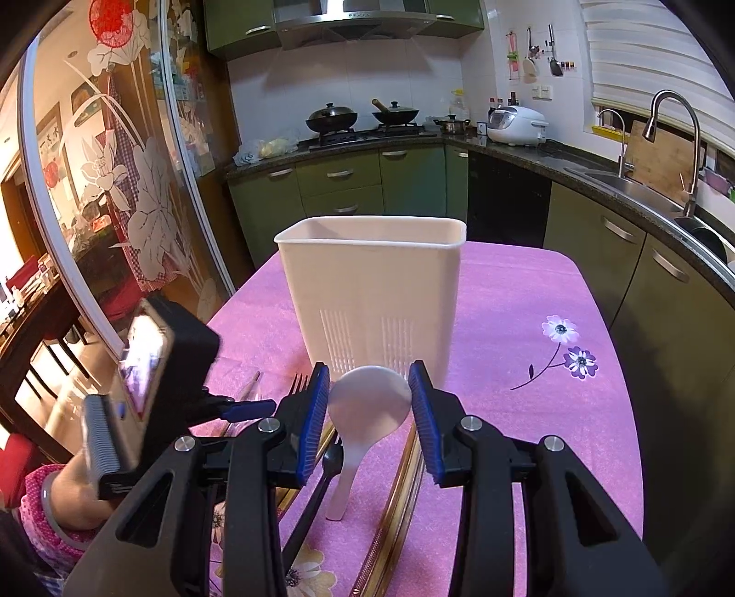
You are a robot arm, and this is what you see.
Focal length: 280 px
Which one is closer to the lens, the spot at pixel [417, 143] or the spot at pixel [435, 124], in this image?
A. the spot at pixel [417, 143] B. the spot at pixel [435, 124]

A

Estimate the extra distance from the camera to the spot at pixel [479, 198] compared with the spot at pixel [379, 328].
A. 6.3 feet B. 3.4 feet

B

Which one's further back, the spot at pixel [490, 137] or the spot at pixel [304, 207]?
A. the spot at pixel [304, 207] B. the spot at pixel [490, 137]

A

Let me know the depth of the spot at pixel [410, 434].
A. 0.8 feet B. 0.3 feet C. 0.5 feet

A

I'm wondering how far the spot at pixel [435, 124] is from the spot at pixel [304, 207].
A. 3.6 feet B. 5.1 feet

A

